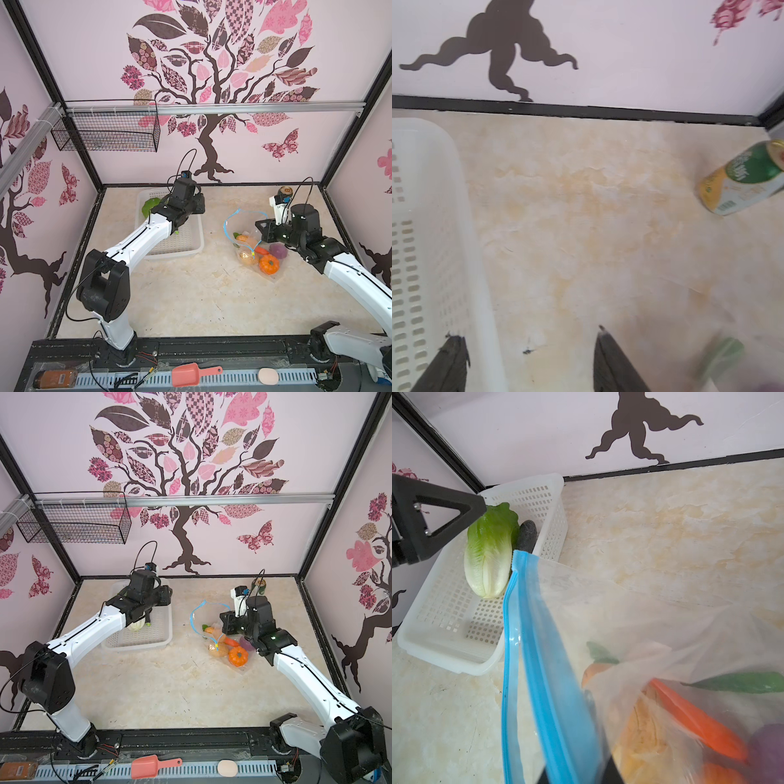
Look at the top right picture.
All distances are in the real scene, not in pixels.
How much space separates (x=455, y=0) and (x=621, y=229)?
336 millimetres

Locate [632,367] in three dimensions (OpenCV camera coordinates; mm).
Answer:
(11, 44, 82)

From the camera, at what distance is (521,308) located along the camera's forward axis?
0.980 ft

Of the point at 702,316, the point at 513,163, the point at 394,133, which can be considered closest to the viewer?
the point at 394,133

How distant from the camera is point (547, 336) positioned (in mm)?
300

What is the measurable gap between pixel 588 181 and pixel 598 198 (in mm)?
27

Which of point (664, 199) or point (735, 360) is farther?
point (664, 199)

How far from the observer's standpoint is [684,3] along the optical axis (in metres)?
0.422

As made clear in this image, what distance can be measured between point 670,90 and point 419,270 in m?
0.509

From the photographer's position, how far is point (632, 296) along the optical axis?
367mm

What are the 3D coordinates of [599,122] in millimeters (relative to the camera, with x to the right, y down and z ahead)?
(14, -113, 475)

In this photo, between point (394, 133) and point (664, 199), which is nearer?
point (394, 133)

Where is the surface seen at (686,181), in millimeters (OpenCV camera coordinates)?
(152, -22, 502)

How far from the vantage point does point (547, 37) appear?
1.254 feet

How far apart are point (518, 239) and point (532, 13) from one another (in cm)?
26.6

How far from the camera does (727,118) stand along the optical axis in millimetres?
677

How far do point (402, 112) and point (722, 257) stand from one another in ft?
1.594

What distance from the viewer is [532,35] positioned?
0.371 metres

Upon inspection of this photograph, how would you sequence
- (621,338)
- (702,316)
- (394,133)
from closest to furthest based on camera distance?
(394,133) < (621,338) < (702,316)

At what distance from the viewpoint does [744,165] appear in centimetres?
43.0

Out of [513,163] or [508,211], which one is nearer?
[508,211]

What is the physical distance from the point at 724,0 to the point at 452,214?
464mm

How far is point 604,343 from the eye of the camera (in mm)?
91
